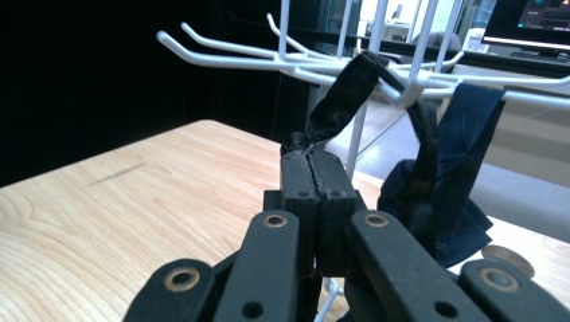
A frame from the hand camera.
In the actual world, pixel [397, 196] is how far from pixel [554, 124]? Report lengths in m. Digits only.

1.433

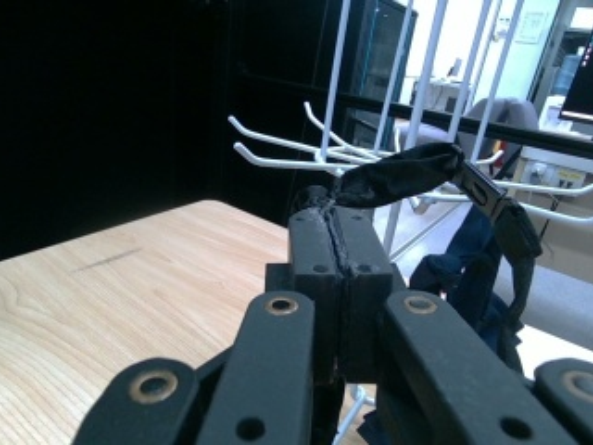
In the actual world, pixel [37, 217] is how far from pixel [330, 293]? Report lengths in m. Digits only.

1.193

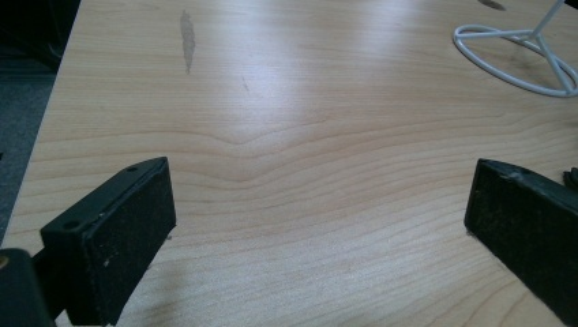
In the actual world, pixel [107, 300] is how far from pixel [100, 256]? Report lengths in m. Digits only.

0.011

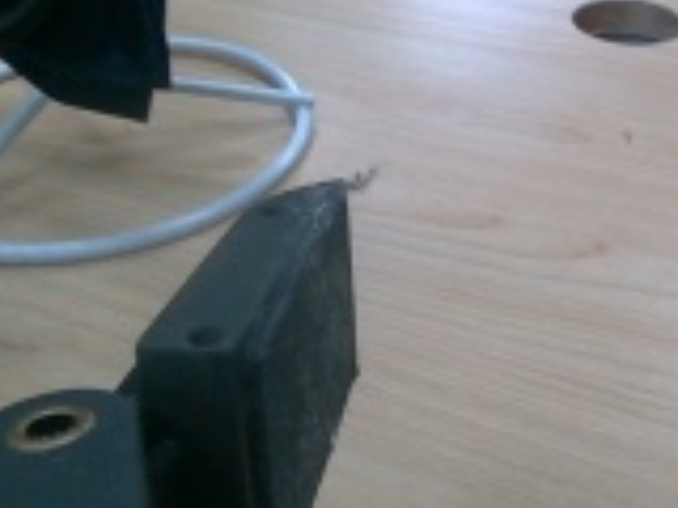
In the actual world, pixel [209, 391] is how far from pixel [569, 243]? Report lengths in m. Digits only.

0.205

